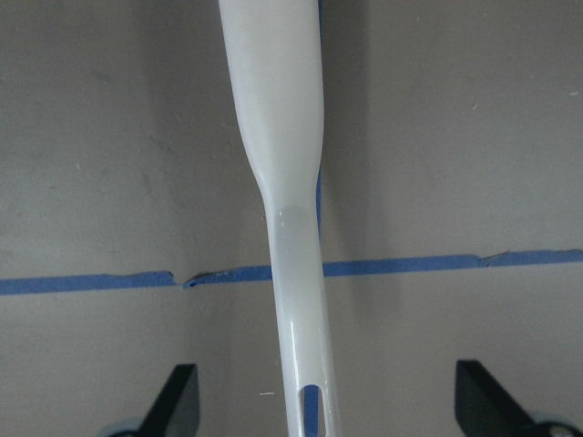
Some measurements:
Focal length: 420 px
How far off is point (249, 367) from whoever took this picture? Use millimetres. 280 mm
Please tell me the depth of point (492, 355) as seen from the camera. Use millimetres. 298 mm
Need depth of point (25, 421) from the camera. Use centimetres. 28 cm
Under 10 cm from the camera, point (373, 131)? no
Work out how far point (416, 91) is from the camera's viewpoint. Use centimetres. 23 cm
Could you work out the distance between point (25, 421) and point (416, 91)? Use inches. 13 in
